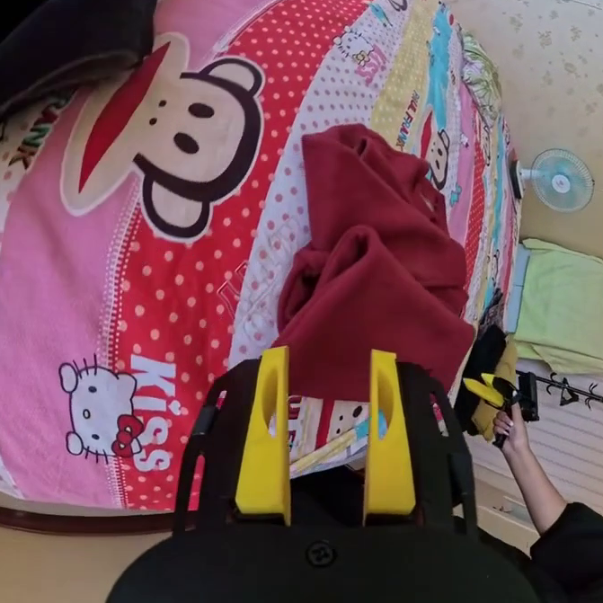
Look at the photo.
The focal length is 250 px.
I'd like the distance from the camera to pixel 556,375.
1.379 m
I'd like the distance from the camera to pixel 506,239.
0.925 m
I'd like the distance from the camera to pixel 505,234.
0.911 m
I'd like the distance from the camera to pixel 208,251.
0.209 m
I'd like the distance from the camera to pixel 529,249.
1.607 m
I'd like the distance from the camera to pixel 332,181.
0.242 m
